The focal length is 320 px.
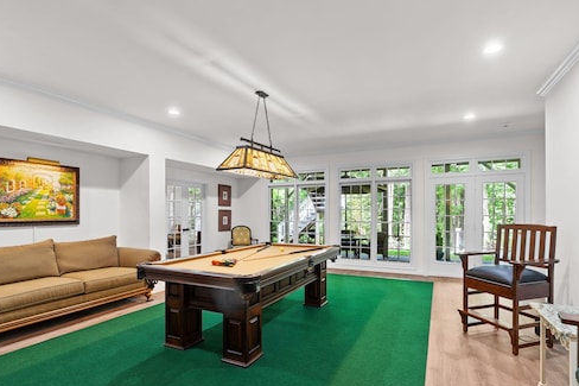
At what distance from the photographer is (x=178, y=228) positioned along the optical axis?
634 cm

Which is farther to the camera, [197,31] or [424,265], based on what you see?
[424,265]

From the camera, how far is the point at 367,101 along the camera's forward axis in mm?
3967

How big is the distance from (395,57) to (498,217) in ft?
13.2

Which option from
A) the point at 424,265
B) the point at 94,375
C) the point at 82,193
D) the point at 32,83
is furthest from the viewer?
the point at 424,265

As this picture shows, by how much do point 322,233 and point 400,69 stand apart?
4.44 metres

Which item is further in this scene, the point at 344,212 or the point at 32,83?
the point at 344,212

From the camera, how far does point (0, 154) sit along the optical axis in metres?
3.88

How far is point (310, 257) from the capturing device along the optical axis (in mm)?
3361

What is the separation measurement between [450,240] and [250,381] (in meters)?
4.78

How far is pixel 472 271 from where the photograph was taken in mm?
3163

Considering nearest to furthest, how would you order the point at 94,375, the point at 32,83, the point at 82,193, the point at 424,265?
the point at 94,375
the point at 32,83
the point at 82,193
the point at 424,265

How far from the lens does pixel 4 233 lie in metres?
3.87

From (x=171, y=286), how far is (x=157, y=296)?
199 cm

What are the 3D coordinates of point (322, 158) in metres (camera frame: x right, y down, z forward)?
(0.74, -0.75, 7.05)

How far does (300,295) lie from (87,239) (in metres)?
3.25

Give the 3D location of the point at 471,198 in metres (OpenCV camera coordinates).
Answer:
(3.26, 0.11, 5.56)

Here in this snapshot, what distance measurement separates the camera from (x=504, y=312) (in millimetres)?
3694

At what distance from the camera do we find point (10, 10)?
7.34 ft

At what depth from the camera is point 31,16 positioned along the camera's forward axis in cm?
230

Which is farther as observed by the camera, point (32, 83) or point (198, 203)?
point (198, 203)

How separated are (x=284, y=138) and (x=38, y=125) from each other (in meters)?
3.51

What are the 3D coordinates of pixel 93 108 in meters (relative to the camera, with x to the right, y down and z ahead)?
(-2.49, -1.06, 4.14)
